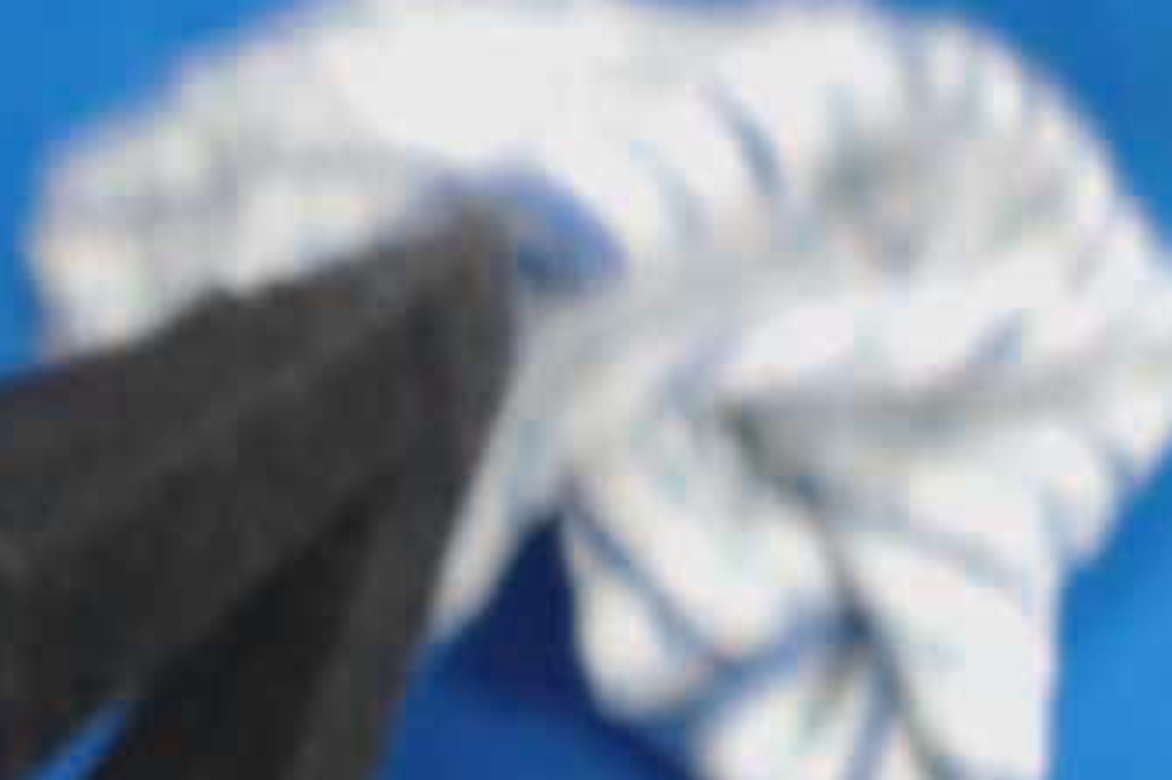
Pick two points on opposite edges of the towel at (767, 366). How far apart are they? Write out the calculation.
Real size ~ 14.2 cm
Edge pixels: (231, 40), (1086, 560)
Apparent size = sqrt((1086 - 231)**2 + (560 - 40)**2) = 1001 px
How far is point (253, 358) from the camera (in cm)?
12.4
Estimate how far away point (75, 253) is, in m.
0.32
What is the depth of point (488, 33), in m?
0.31
